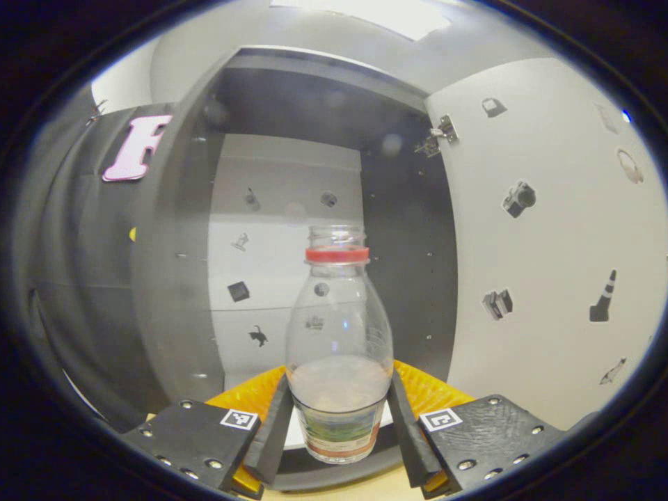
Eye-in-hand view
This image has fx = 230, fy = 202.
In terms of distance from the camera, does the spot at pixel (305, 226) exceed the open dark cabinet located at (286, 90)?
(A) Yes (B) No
(A) Yes
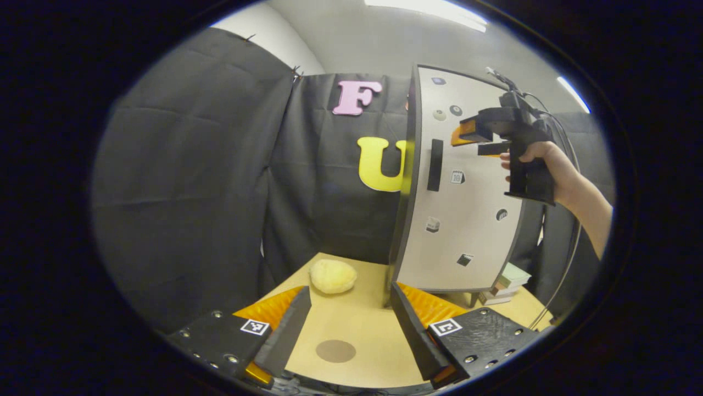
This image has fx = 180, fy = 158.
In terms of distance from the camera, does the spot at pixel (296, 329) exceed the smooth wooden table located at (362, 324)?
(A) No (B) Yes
(A) No
